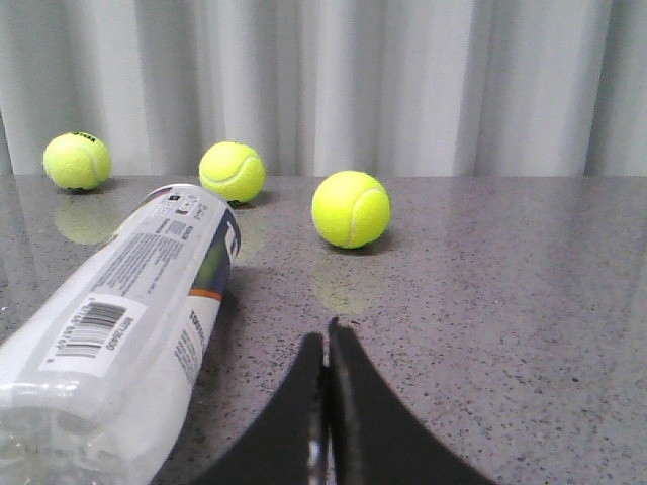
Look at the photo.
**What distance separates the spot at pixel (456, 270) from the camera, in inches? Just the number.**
15.5

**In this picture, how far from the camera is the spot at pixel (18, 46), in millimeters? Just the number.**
590

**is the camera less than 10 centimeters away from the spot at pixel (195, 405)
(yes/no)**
No.

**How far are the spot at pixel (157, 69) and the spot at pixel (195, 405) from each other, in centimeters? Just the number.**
47.9

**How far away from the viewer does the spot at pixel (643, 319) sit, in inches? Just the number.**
13.0

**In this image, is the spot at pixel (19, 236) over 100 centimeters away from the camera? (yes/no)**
No.

